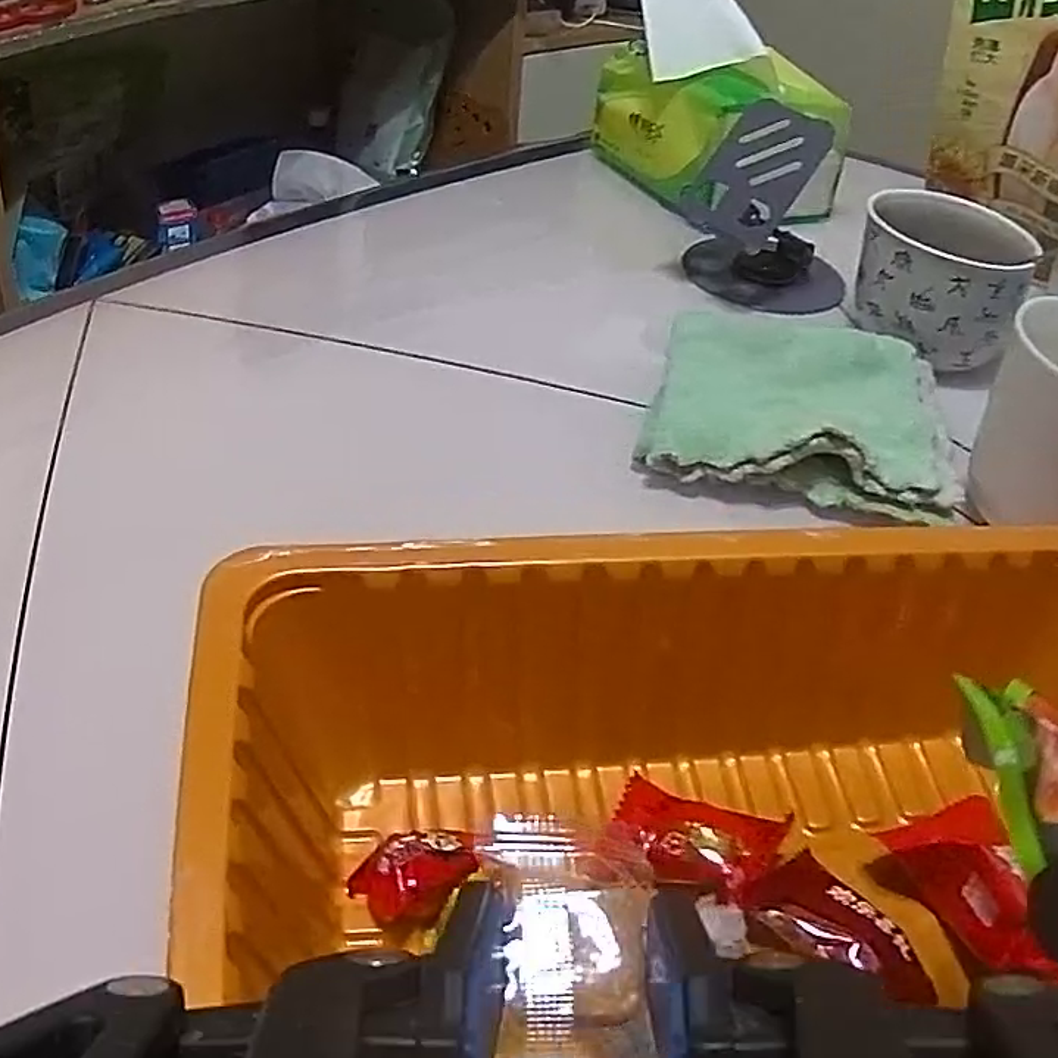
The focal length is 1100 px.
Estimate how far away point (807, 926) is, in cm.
26.8
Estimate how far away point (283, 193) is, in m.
1.065
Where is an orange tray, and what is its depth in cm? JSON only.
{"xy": [458, 684], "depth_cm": 29.4}
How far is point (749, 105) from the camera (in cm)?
51.3
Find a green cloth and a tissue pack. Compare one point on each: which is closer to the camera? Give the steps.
Green cloth: pixel (826, 412), depth ≈ 41.9 cm
Tissue pack: pixel (654, 133), depth ≈ 59.5 cm
Depths: 41.9 < 59.5
Closer: green cloth
